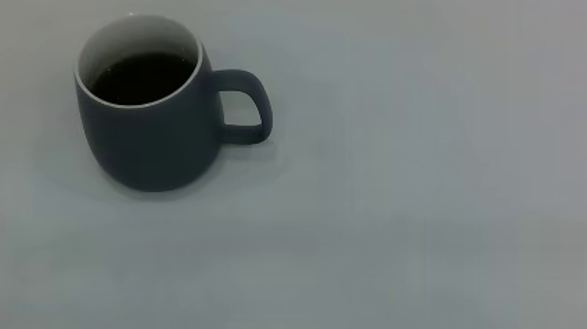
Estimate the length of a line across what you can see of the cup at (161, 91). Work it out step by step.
Physical size ≈ 11.7 cm
Opposite edges: (119, 19), (207, 169)
Size in the image = √((207 - 119)² + (169 - 19)²) = 174 px
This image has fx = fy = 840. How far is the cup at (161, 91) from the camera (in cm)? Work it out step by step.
Distance = focal length · physical size / size in the image = 840 · 11.7 / 174 = 56.5 cm
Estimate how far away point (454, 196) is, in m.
0.561
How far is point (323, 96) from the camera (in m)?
0.611
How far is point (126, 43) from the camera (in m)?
0.583
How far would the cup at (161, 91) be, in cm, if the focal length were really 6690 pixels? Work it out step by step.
Distance = focal length · physical size / size in the image = 6690 · 11.7 / 174 = 449.8 cm
